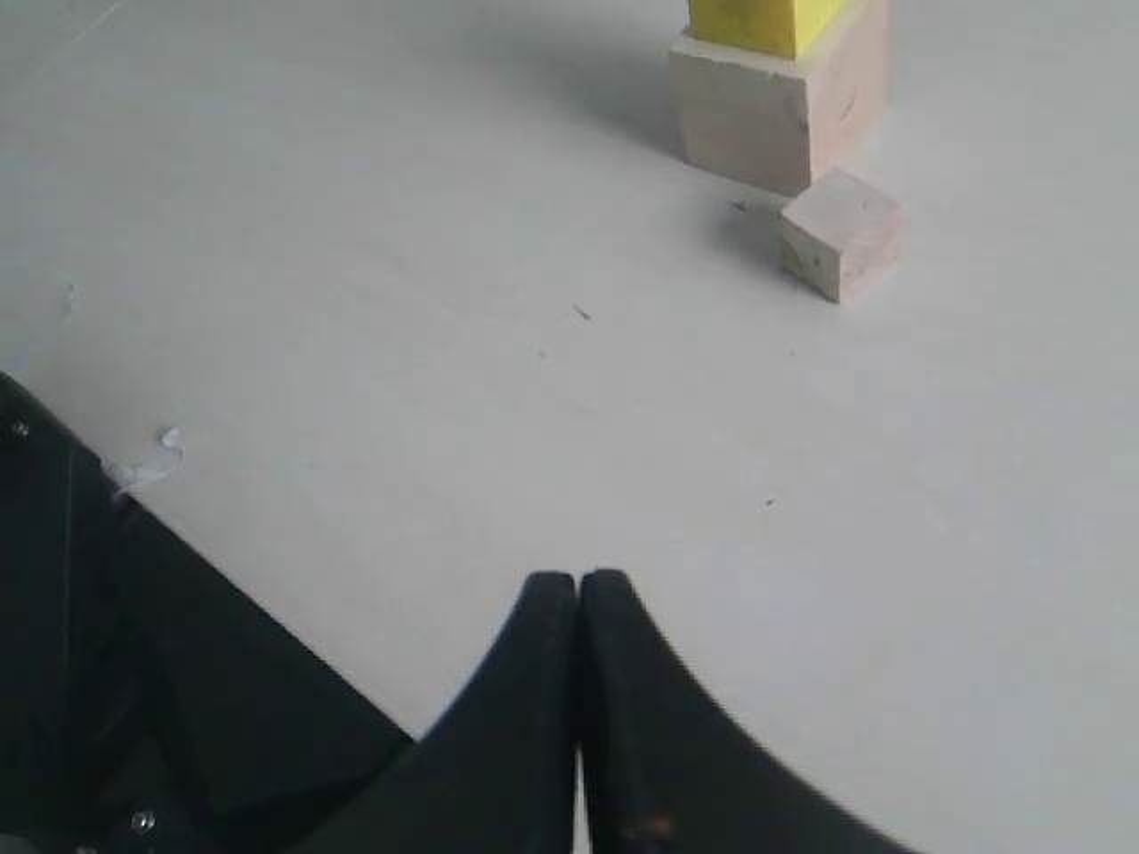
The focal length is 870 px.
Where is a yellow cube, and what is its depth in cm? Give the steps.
Position in the image: (780, 27)
Edges: (693, 29), (823, 29)
Span in the image = 823 - 693 = 130 px
Real span ≈ 6.4 cm
Depth = focal length · real span / span in the image = 870 · 6.4 / 130 = 42.8 cm
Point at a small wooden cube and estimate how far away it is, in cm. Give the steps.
Position in the image: (840, 232)
Edges: (799, 275), (881, 193)
Span in the image = √((881 - 799)² + (275 - 193)²) = 116 px
Real span ≈ 5.3 cm
Depth = focal length · real span / span in the image = 870 · 5.3 / 116 = 39.8 cm
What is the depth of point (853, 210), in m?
0.414
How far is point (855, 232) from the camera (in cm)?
40.8
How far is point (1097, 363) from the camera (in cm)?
38.4
